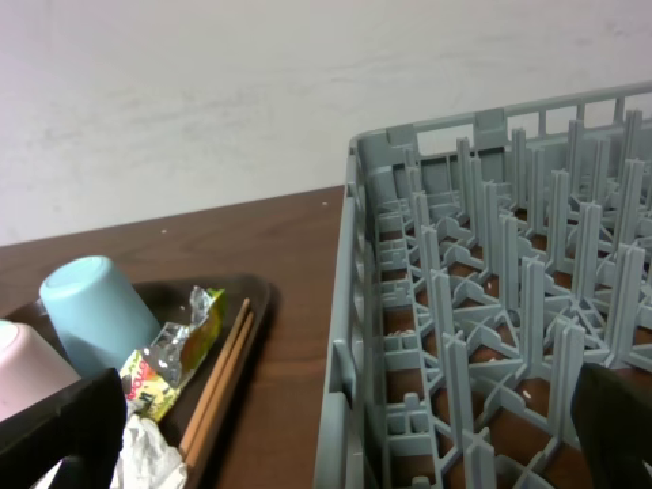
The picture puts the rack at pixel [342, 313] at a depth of 21.8 cm.
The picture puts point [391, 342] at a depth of 31.9 cm.
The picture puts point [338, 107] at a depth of 56.2 cm.
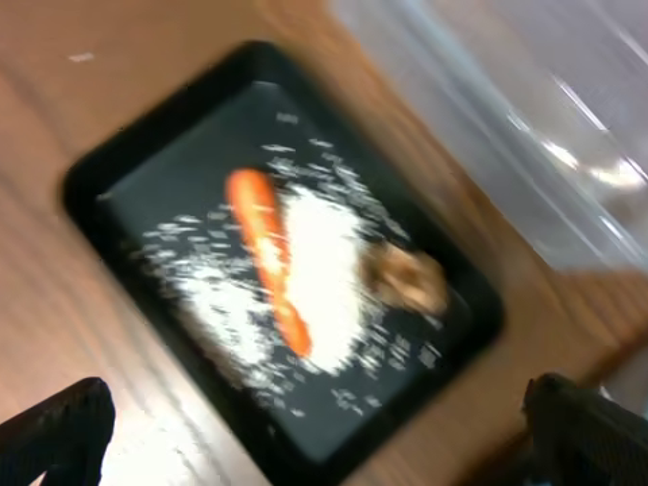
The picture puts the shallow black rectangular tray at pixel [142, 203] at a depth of 32.3 cm.
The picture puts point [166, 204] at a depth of 32.4 cm.
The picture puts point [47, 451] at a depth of 7.3 cm.
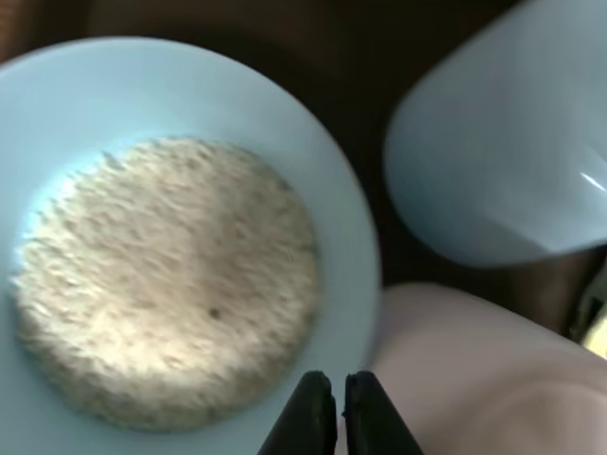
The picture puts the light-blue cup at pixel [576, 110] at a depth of 9.6 cm.
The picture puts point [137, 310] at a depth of 15.5 cm.
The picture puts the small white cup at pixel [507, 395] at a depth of 10.7 cm.
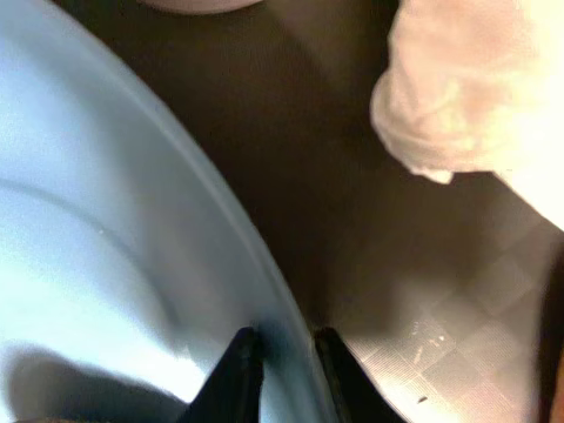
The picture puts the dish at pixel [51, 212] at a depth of 10.0 cm.
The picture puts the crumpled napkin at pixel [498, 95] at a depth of 6.6 cm.
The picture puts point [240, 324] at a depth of 9.8 cm.
